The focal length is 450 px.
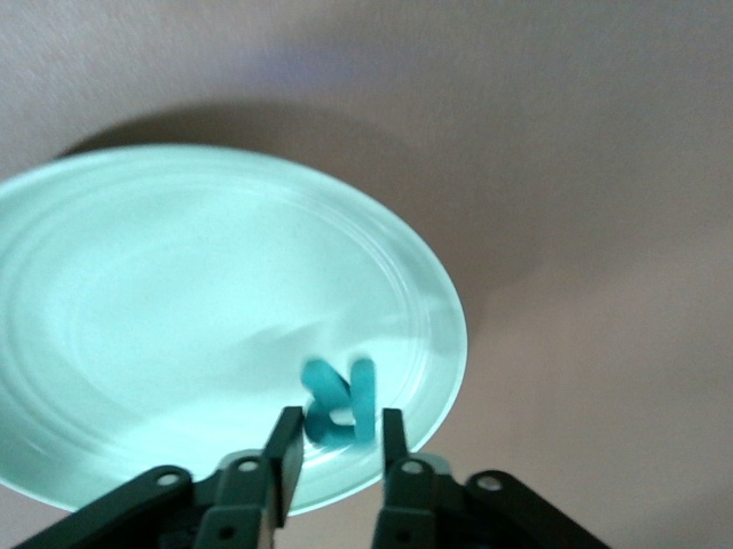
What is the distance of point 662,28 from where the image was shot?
0.146 metres

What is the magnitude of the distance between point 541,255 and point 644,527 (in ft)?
1.150

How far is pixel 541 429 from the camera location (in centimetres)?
27.4

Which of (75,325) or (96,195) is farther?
(75,325)

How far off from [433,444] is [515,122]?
18.9 cm

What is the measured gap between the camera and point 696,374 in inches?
10.55

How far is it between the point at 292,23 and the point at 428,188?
7.1 cm

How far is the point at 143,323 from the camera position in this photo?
0.579ft

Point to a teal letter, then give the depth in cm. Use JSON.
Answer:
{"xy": [340, 403], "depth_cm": 14.5}

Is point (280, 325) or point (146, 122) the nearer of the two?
point (146, 122)

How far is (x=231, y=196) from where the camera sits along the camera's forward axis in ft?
0.491

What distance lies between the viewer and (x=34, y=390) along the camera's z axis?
0.595ft

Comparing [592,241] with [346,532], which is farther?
[346,532]

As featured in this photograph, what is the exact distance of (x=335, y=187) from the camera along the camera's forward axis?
5.13 inches

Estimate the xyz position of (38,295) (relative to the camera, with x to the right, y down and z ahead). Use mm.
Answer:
(-121, 6, 161)

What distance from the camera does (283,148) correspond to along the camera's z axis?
0.488ft

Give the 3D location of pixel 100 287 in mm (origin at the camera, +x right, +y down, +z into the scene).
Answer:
(-100, 3, 164)

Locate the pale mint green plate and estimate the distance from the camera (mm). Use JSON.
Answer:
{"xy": [150, 332], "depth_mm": 179}

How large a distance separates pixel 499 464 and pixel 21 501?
0.905 feet
